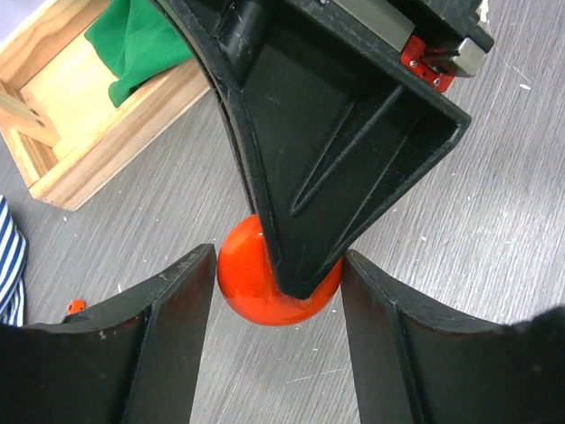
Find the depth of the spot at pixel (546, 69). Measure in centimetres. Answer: It's about 30.0 centimetres away.
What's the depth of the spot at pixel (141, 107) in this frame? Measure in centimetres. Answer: The depth is 35.2 centimetres.
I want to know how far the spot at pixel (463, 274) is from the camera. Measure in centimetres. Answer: 27.4 centimetres, roughly.
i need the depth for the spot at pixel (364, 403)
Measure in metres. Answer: Depth: 0.106 metres.
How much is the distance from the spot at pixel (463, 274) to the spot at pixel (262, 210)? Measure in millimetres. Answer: Roughly 230 millimetres in a straight line.
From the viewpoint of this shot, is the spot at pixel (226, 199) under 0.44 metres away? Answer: yes
